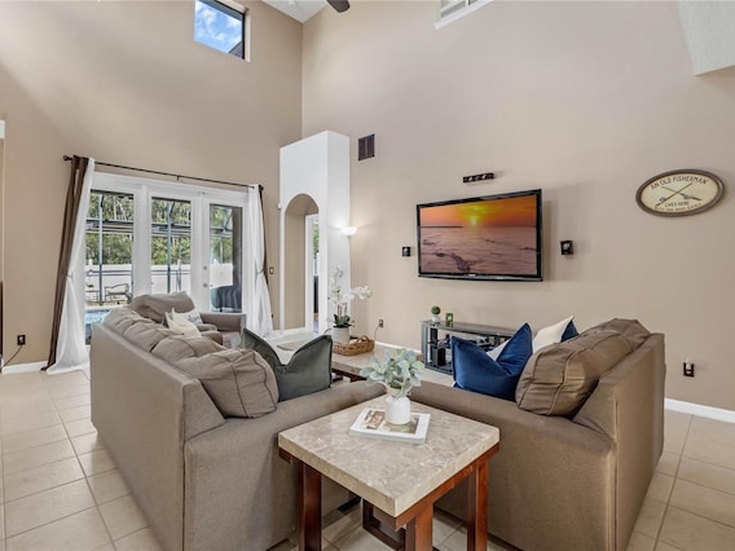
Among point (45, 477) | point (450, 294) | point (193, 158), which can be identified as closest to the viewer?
point (45, 477)

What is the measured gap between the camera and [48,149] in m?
4.75

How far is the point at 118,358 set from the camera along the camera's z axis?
2.28m

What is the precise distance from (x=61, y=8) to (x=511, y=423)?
663 centimetres

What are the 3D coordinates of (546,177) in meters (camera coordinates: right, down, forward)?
(1.91, -1.04, 4.17)

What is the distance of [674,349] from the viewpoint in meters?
3.45

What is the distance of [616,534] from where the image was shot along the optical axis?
4.97ft

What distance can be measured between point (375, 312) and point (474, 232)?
203cm

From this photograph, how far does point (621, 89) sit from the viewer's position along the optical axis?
3.67 metres

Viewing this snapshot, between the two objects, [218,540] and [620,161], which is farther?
[620,161]

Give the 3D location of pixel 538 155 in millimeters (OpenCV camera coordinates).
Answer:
(1849, -1289, 4225)

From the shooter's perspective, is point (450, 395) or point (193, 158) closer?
point (450, 395)

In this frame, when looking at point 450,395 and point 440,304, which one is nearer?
point 450,395

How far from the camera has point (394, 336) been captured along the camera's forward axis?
18.6 feet

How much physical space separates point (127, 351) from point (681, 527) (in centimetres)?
298

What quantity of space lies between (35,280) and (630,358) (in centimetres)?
594

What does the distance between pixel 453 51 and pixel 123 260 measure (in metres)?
5.20

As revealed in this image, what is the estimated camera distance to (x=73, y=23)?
491 centimetres

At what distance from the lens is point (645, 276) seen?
3576 millimetres

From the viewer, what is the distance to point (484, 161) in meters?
4.68

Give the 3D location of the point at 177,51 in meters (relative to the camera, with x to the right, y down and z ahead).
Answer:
(-2.77, -3.29, 5.79)

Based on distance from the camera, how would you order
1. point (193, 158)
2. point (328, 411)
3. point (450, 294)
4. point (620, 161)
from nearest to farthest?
point (328, 411) < point (620, 161) < point (450, 294) < point (193, 158)

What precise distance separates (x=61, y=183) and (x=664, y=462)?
6.56m
